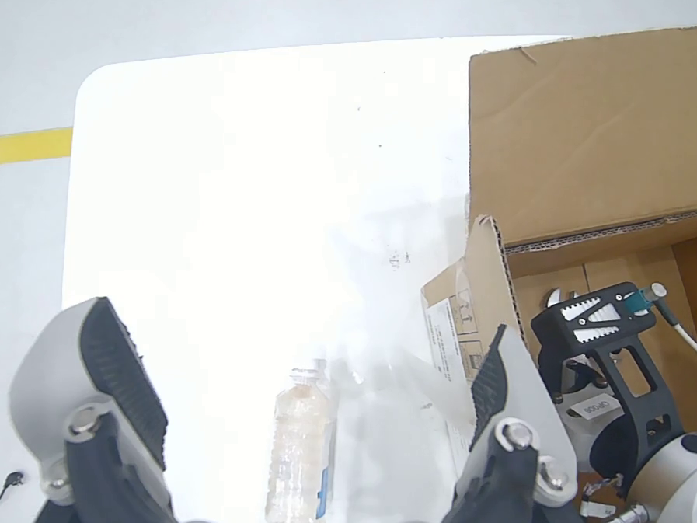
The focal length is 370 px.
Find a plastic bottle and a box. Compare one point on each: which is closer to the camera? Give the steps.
Plastic bottle: pixel (304, 410), depth ≈ 40.4 cm
Box: pixel (667, 157), depth ≈ 23.9 cm
Depths: 23.9 < 40.4
Closer: box
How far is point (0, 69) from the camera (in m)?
1.19
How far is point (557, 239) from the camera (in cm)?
27.9
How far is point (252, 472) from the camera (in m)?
0.41
